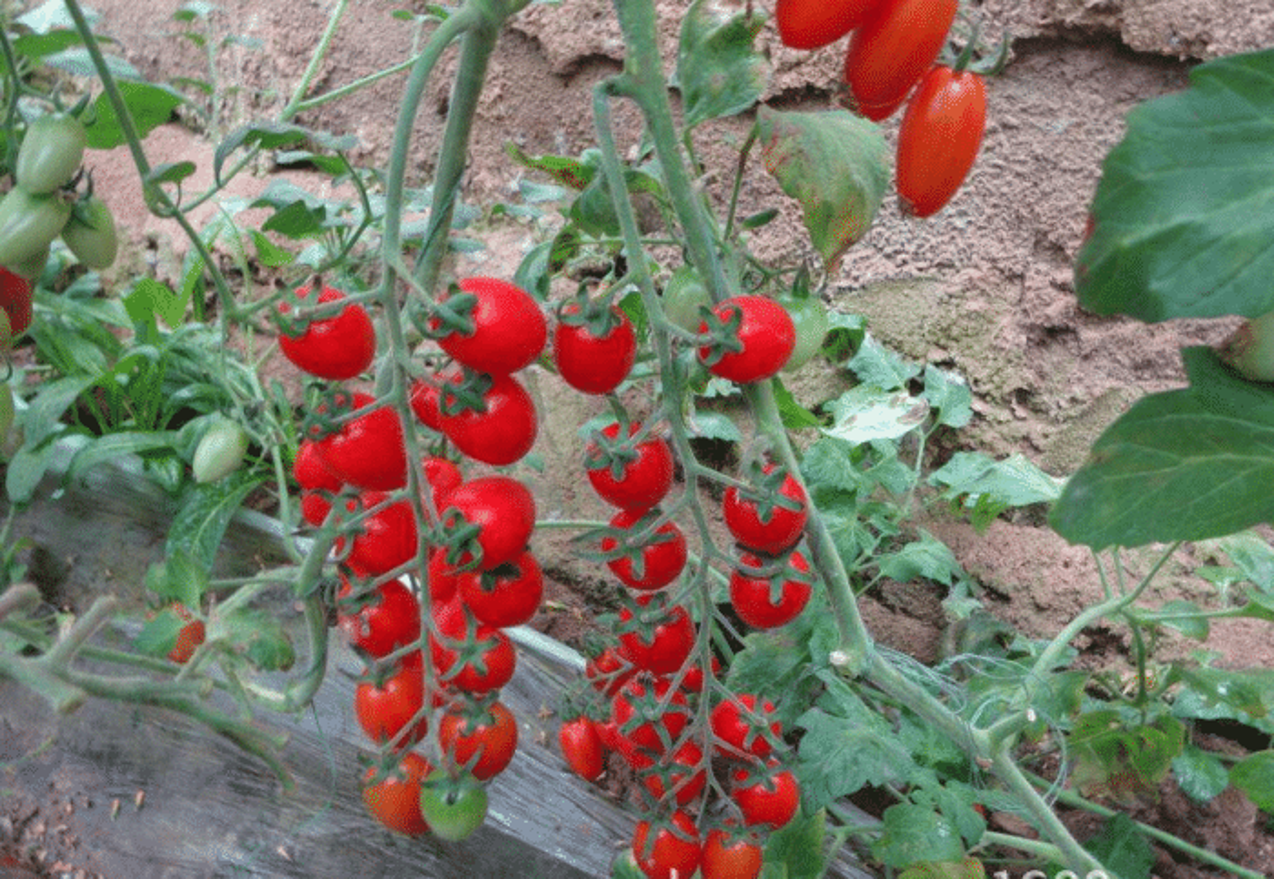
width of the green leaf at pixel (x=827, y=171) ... 4 cm
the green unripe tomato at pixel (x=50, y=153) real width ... 2 cm
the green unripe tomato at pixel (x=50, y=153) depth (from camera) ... 53 cm
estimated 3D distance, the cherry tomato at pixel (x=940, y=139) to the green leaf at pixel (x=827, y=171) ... 4 cm
